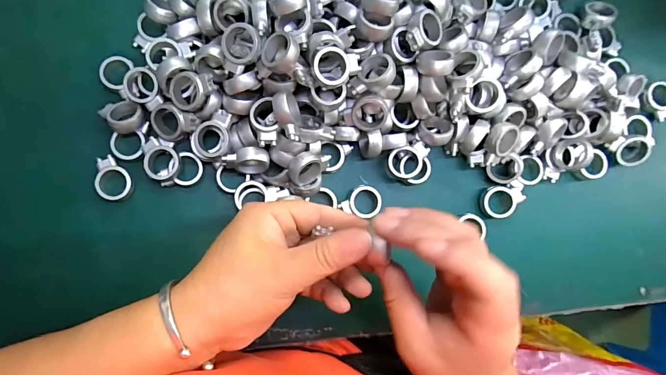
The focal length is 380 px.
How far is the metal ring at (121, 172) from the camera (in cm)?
28.1
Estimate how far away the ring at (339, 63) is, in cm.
25.6
